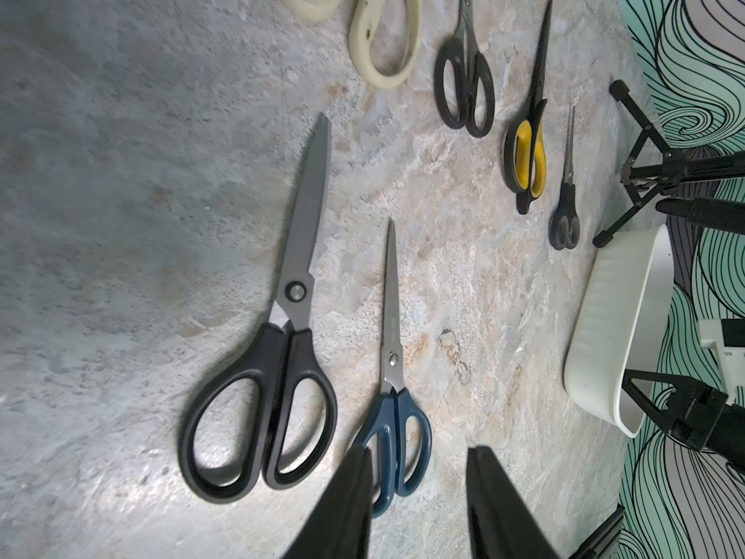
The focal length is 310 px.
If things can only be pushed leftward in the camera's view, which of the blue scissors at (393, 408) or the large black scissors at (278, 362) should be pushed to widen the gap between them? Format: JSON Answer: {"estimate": "the large black scissors"}
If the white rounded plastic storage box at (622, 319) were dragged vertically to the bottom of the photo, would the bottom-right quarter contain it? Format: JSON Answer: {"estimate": "yes"}
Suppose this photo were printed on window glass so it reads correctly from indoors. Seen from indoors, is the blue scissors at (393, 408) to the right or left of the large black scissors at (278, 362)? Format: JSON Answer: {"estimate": "right"}
